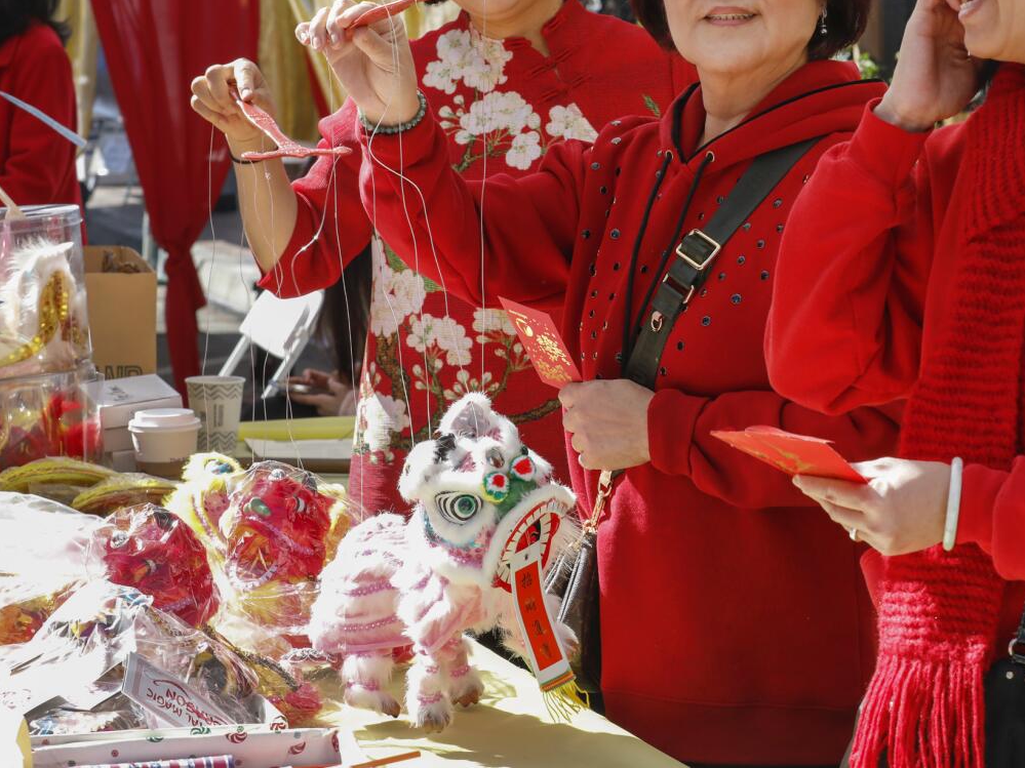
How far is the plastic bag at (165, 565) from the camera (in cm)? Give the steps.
Opposite edges: (96, 533), (219, 603)
True size ≈ 16.1 cm
Size in pixels = sqrt((219 - 96)^2 + (603 - 533)^2) = 142 px
Focal length ≈ 1540 px
Depth = focal length * true size / size in pixels = 1540 * 16.1 / 142 = 174.6 cm
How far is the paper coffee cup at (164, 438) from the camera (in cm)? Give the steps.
Opposite edges: (127, 426), (201, 426)
True size ≈ 12.9 cm
Size in pixels = 201 - 127 = 74 px
Depth = focal length * true size / size in pixels = 1540 * 12.9 / 74 = 268.5 cm
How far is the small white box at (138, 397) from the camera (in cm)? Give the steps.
Opposite edges: (97, 406), (180, 395)
True size ≈ 15.3 cm
Size in pixels = sqrt((180 - 97)^2 + (406 - 395)^2) = 84 px
Depth = focal length * true size / size in pixels = 1540 * 15.3 / 84 = 280.5 cm
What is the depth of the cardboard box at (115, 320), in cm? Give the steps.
Opposite edges: (118, 245), (128, 376)
True size ≈ 27.5 cm
Size in pixels = sqrt((128 - 118)^2 + (376 - 245)^2) = 131 px
Depth = focal length * true size / size in pixels = 1540 * 27.5 / 131 = 323.3 cm
